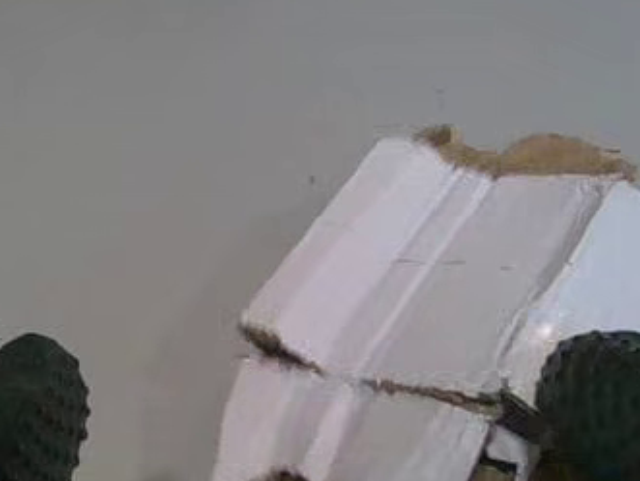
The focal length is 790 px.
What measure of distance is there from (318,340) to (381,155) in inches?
1.70

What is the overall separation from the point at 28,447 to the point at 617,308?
0.087 metres

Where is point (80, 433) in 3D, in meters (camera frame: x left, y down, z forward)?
(0.031, 0.025, 0.097)

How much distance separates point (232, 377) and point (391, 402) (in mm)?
54

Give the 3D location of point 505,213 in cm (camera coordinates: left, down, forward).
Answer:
(-3.2, -0.4, 14.1)

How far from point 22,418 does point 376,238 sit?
3.24 inches

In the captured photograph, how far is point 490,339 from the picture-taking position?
11.9 cm

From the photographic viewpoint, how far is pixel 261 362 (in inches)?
5.41

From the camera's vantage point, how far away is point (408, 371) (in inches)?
4.77

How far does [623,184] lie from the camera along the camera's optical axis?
0.133 m

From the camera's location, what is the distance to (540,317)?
119 mm

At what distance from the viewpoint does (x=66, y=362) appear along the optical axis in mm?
93

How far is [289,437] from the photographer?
0.127 m

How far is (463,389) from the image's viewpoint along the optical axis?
0.375ft

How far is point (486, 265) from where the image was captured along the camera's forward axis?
13.3cm

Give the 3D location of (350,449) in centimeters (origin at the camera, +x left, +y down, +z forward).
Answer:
(-0.5, 3.3, 12.1)

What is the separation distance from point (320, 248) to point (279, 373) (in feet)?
0.085
